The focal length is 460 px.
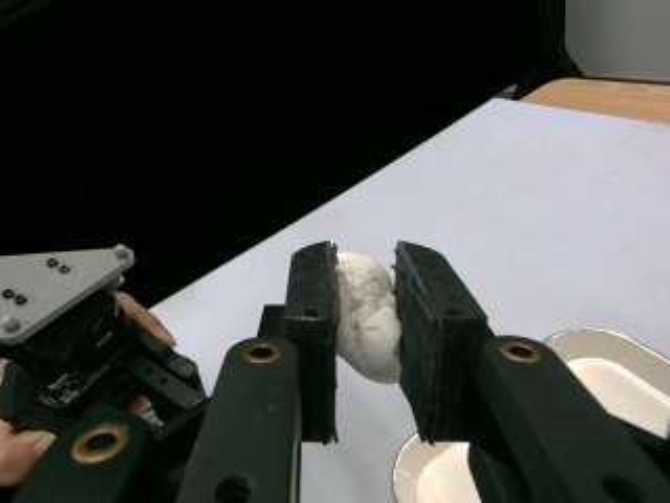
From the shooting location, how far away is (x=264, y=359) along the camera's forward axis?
0.223 feet

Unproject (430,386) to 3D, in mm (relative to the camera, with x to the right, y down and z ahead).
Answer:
(16, 22, 76)

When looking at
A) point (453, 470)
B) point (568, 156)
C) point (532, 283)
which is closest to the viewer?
point (453, 470)

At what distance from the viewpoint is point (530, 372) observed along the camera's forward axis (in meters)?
0.064

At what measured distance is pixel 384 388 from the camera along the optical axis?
0.987 feet

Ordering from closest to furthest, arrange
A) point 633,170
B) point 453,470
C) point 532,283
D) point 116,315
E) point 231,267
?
point 116,315
point 453,470
point 532,283
point 633,170
point 231,267

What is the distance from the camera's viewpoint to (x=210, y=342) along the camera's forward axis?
1.366ft

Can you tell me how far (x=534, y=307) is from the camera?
0.303 meters

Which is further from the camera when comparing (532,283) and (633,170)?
(633,170)

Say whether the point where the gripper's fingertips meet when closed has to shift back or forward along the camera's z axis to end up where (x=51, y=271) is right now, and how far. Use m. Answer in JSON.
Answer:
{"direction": "forward", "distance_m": 0.070}

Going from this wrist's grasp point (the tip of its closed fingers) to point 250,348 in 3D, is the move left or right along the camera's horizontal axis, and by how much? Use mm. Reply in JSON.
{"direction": "left", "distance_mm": 20}

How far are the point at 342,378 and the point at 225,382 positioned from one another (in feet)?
0.887

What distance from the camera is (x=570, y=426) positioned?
0.176ft

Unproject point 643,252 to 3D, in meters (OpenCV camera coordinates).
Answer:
(0.203, 0.001, 0.301)

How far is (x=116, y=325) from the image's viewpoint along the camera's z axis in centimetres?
21.5

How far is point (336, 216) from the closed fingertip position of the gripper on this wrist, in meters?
0.397

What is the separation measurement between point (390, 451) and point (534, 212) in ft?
0.751

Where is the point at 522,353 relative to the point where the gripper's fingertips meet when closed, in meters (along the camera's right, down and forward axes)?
(0.022, 0.009, -0.042)

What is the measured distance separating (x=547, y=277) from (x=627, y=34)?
1.221 meters

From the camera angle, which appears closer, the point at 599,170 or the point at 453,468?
the point at 453,468

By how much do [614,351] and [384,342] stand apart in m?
0.214

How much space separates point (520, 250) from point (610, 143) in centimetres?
15.2

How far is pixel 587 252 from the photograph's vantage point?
32.1cm

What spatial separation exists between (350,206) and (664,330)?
32.0 centimetres

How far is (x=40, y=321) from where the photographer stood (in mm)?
170

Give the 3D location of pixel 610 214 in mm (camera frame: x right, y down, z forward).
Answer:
(204, -27, 340)
